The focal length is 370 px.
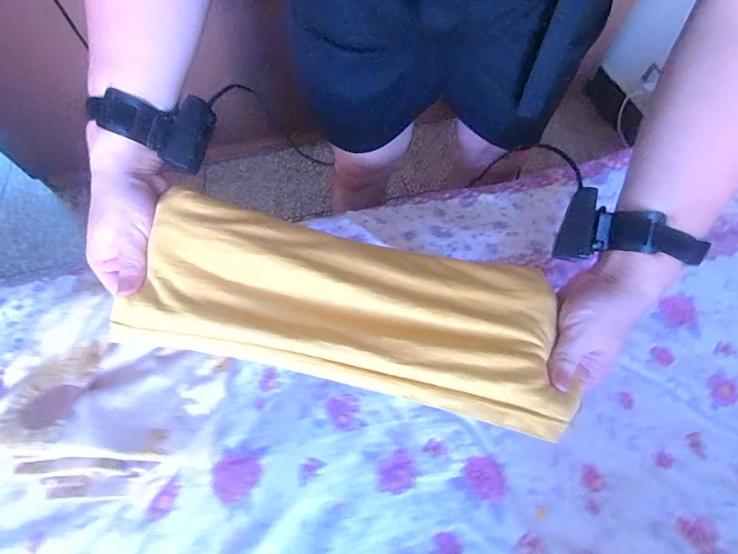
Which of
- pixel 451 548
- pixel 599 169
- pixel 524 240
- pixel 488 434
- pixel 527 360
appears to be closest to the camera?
pixel 527 360

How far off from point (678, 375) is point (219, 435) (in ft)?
1.669

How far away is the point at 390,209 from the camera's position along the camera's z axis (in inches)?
21.35

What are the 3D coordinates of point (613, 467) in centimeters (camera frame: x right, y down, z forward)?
(24.6, 19.1, 36.6)

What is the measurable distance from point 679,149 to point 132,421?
1.762 ft

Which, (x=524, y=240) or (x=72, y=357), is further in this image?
(x=524, y=240)

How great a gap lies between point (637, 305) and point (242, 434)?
1.299 feet

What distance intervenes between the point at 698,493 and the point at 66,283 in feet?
2.530

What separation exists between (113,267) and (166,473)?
0.664 feet

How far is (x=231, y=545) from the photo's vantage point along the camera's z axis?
331 millimetres

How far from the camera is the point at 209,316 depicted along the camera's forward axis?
1.004ft

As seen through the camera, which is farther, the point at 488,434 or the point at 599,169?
the point at 599,169

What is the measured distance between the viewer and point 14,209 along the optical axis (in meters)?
1.378

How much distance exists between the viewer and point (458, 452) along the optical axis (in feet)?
1.236

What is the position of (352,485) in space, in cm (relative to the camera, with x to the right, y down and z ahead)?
(-1.6, 20.4, 35.8)

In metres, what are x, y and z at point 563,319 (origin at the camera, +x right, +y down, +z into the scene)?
(0.173, 0.037, 0.325)

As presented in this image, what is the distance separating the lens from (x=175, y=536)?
339 millimetres

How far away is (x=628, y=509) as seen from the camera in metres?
0.349

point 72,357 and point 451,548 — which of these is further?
point 72,357

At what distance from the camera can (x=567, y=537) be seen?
0.339m

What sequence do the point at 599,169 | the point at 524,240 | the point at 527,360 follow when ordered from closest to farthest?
the point at 527,360, the point at 524,240, the point at 599,169

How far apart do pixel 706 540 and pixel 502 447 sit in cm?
19.4

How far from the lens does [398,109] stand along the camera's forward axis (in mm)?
582
